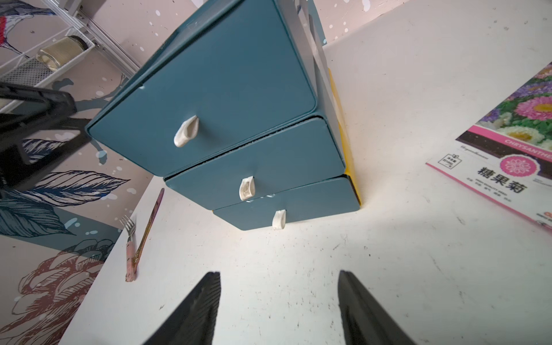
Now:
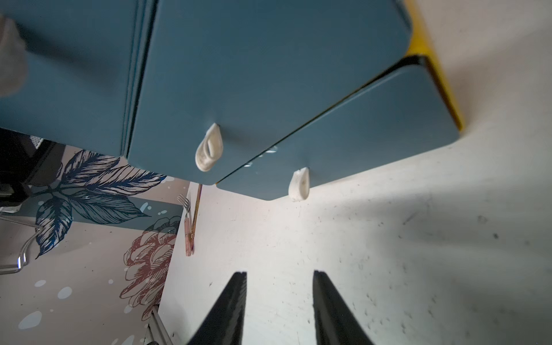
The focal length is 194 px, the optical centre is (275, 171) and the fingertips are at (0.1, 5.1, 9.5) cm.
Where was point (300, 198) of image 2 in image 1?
[280, 228]
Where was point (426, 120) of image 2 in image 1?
[347, 198]
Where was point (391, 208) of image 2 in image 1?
[328, 240]
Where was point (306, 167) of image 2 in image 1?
[284, 209]
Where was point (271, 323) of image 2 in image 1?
[236, 327]
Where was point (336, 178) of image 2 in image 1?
[298, 220]
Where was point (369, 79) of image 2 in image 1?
[325, 178]
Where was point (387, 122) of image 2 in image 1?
[332, 195]
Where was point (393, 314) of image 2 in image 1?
[324, 300]
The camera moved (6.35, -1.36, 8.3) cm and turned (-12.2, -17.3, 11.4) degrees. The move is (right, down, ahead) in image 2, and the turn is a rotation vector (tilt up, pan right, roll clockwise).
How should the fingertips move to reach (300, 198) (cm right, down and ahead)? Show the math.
Same point in image 1: (280, 228)
Lens distortion: small
Corrected for the turn = (280, 228) rotated by (12.2, 17.3, -11.4) degrees = (347, 179)
Shift in x = 347 − 300 = 47 px
Pixels from centre = 347 − 275 = 72 px
Depth = (focal length × move right − pixels from centre × move ahead) ÷ shift = (194 × 6.35 − 72 × 8.3) ÷ 47 = (1231.9 − 597.6) ÷ 47 = 634.3 ÷ 47 = 13.5 cm
Right of the camera = (x − centre x) × depth ÷ focal length = (300 − 275) × 13.5 ÷ 194 = 1.7 cm
Down from the camera = (y − centre y) × depth ÷ focal length = (198 − 171) × 13.5 ÷ 194 = 1.9 cm
Offset = (right, down, depth) − fingertips = (1.7, 1.9, 13.5) − (0.1, 5.1, 9.5) = (1.6, -3.2, 4.0) cm
Would closing now pinch that exact spot? no
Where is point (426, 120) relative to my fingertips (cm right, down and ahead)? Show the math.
Same point in image 1: (347, 198)
Lens distortion: small, but non-square pixels can throw off triangulation
Depth ≈ 9.8 cm
Right of the camera ≈ 7.6 cm
Down from the camera ≈ -2.4 cm
Offset = (right, down, depth) − fingertips = (7.6, -2.4, 9.8) − (0.1, 5.1, 9.5) = (7.5, -7.5, 0.3) cm
Would closing now pinch that exact spot? no
